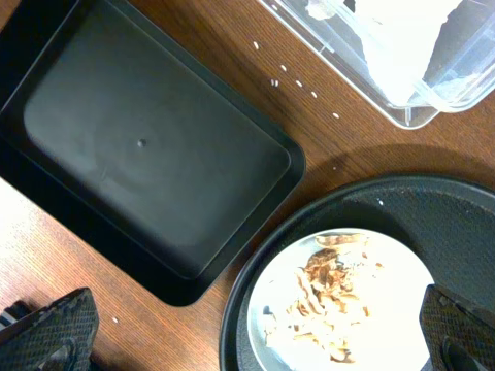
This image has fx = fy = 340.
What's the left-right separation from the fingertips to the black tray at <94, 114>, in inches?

6.4 inches to the left

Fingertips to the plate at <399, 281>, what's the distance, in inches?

11.0 inches

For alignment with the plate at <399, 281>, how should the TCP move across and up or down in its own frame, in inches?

5.4 inches to the right, 6.3 inches down

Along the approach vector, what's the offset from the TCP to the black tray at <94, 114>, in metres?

0.249 metres

